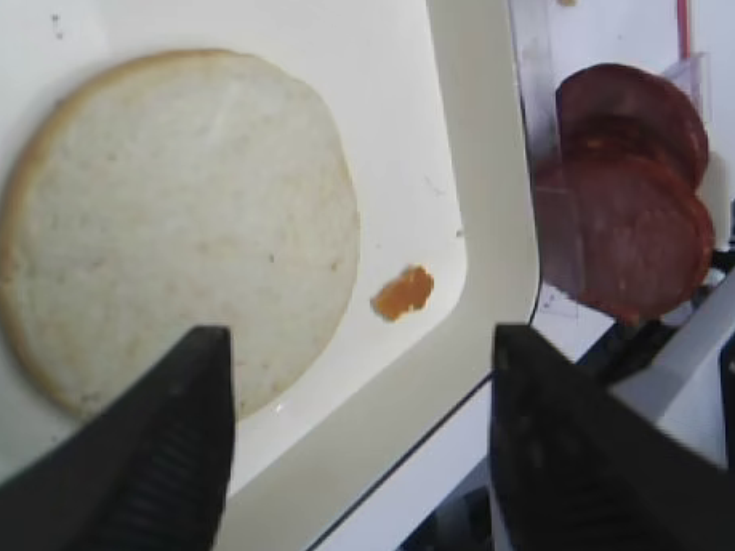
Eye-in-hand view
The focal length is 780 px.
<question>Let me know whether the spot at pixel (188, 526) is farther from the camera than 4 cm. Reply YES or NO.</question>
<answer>YES</answer>
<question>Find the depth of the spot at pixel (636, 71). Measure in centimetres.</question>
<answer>about 27 cm</answer>
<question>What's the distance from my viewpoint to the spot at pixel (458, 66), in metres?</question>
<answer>about 0.24 m</answer>
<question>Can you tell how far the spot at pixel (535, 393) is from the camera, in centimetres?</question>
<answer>about 10 cm</answer>
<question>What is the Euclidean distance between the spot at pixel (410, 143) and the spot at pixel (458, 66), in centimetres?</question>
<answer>about 3 cm</answer>
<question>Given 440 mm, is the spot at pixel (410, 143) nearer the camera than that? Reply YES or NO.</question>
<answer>YES</answer>
